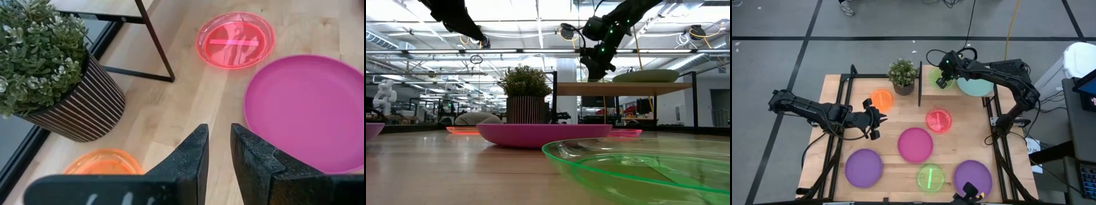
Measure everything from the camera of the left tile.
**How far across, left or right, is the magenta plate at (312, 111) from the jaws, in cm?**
15.9 centimeters right or so.

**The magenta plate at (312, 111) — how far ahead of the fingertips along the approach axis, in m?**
Around 0.187 meters forward.

